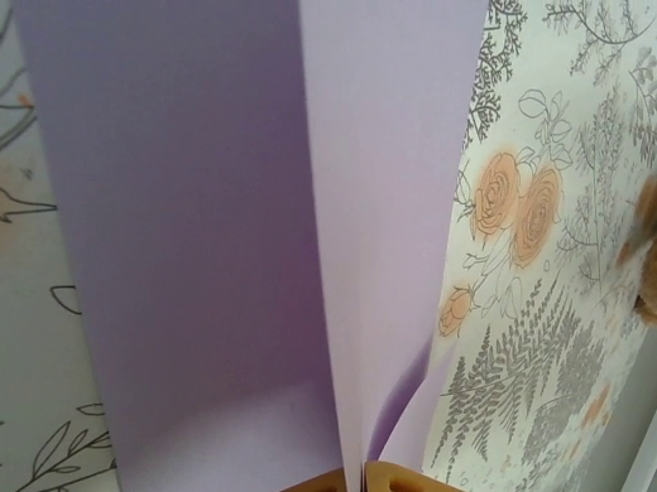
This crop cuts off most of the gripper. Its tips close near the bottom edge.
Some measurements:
Q: How far is the floral cloth located at [595, 91] from the end effector fingertips? Round it.
A: around 18 cm
